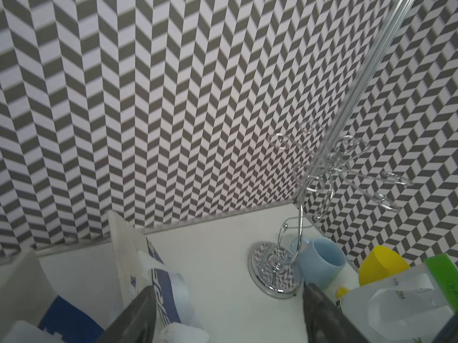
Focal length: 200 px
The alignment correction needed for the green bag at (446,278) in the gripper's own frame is 13.8 inches to the right and 7.3 inches down.
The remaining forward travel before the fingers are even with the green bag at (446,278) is 5.9 inches.
